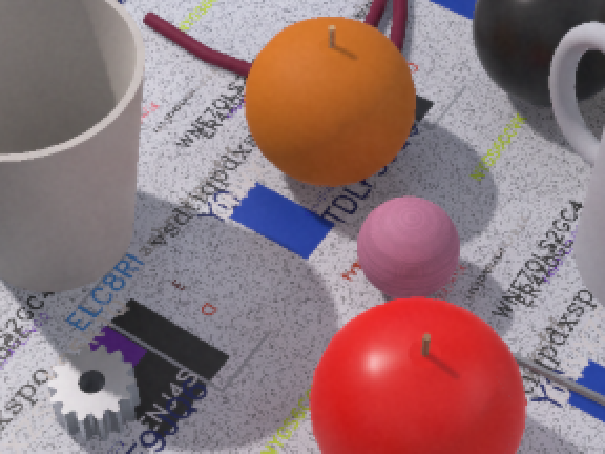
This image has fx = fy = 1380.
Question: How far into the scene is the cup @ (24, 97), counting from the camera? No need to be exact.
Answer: 21 inches.

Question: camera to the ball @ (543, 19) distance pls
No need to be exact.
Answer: 22 inches.

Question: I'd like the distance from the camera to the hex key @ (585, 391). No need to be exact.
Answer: 20 inches.

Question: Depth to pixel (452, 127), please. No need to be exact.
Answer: 23 inches.

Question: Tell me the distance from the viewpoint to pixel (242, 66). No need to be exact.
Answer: 24 inches.

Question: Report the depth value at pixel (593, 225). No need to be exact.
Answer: 21 inches.

